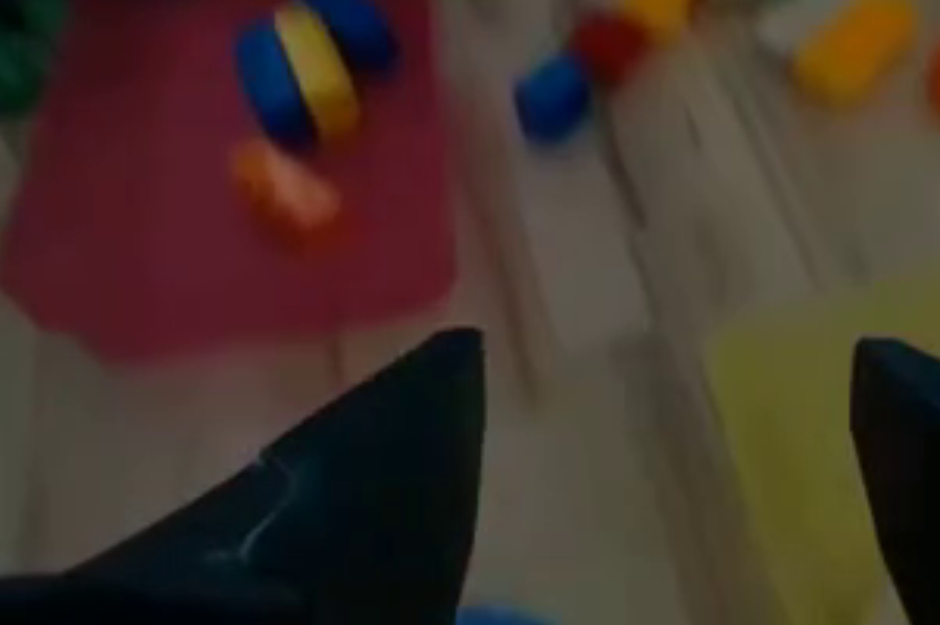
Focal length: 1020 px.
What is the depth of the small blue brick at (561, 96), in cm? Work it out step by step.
True span: about 3.6 cm
Edge pixels: (520, 117), (587, 84)
Span in the image = sqrt((587 - 520)^2 + (117 - 84)^2) = 75 px
Depth = focal length * true span / span in the image = 1020 * 3.6 / 75 = 49.0 cm
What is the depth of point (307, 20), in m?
0.523
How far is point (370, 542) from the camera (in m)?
0.069
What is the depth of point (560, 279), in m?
0.455
